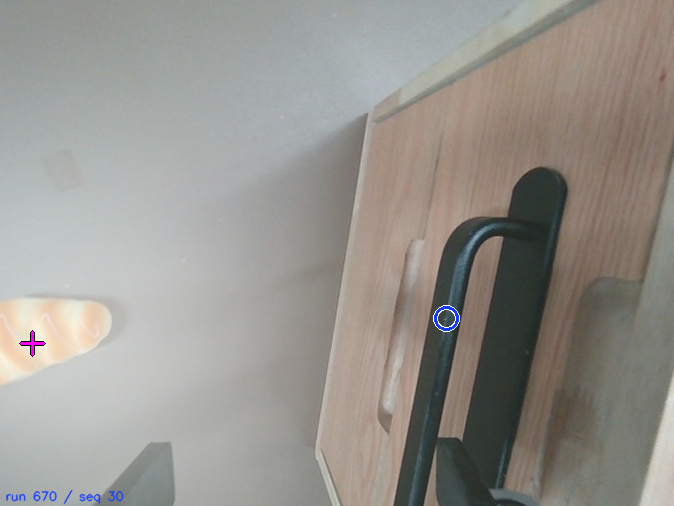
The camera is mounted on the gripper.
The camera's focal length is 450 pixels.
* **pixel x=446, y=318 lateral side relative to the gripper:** Right
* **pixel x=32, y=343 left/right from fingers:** 21.9 cm left
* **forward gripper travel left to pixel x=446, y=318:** 2.2 cm
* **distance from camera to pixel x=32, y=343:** 34.0 cm
